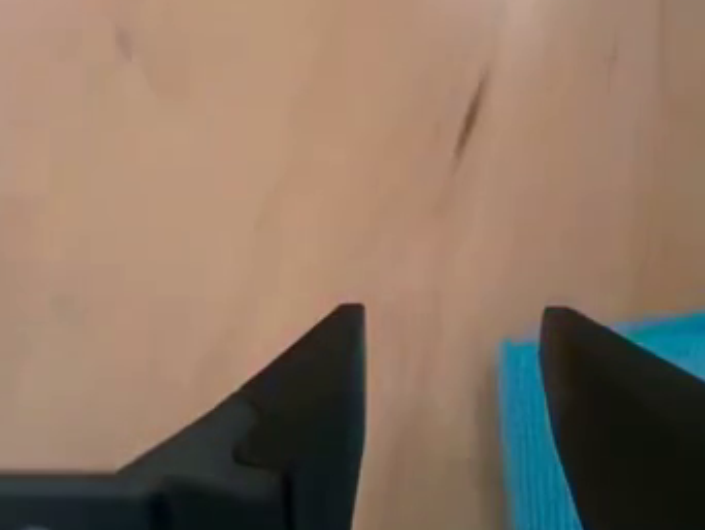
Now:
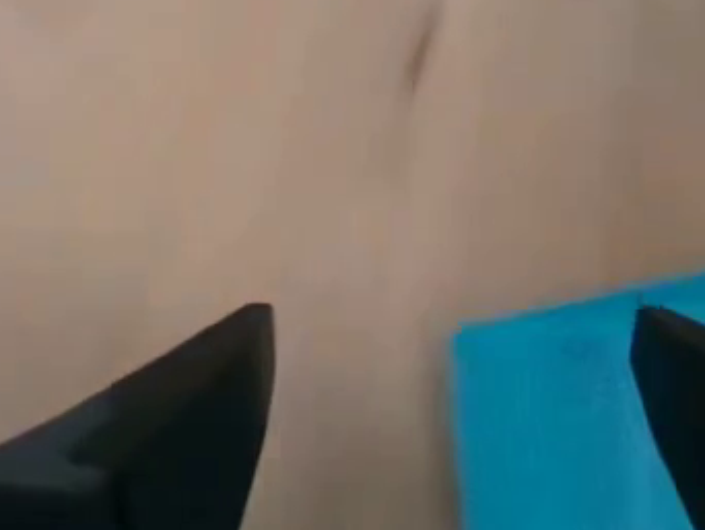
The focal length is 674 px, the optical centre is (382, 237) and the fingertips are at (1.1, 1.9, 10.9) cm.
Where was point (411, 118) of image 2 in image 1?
[459, 172]
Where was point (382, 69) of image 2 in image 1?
[437, 135]
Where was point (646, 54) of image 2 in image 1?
[669, 127]
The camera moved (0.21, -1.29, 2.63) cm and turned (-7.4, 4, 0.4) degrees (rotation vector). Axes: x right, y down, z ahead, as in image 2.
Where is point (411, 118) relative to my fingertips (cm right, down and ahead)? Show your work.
Same point in image 1: (459, 172)
Lens distortion: small
Corrected for the turn = (459, 172) rotated by (7.4, -4, -0.4) degrees = (412, 83)
Disparity in y = 83 − 118 = -35 px
Pixels from centre = 83 − 237 = -154 px
Depth = (focal length × move down − pixels from centre × move ahead) / disparity = (674 × (-1.29) − (-154) × 2.63) / (-35) = (-869.46 − (-405.02)) / (-35) = -464.44 / (-35) = 13.3 cm
Right of the camera = (x − centre x) × depth / focal length = (411 − 382) × 13.3 / 674 = 0.6 cm
Down from the camera = (y − centre y) × depth / focal length = (118 − 237) × 13.3 / 674 = -2.3 cm
From the fingertips = (right, down, depth) − fingertips = (0.6, -2.3, 13.3) − (1.1, 1.9, 10.9) = (-0.5, -4.2, 2.4) cm
If I closed now, would that point be between the fingertips? no
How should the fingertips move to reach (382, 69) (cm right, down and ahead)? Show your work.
Same point in image 1: (437, 135)
Lens distortion: small
Corrected for the turn = (437, 135) rotated by (7.4, -4, -0.4) degrees = (390, 44)
Disparity in y = 44 − 69 = -25 px
Pixels from centre = 44 − 237 = -193 px
Depth = (focal length × move down − pixels from centre × move ahead) / disparity = (674 × (-1.29) − (-193) × 2.63) / (-25) = (-869.46 − (-507.59)) / (-25) = -361.87 / (-25) = 14.5 cm
Right of the camera = (x − centre x) × depth / focal length = (382 − 382) × 14.5 / 674 = 0.0 cm
Down from the camera = (y − centre y) × depth / focal length = (69 − 237) × 14.5 / 674 = -3.6 cm
From the fingertips = (right, down, depth) − fingertips = (0.0, -3.6, 14.5) − (1.1, 1.9, 10.9) = (-1.1, -5.5, 3.6) cm
If I closed now, would that point be between the fingertips? no
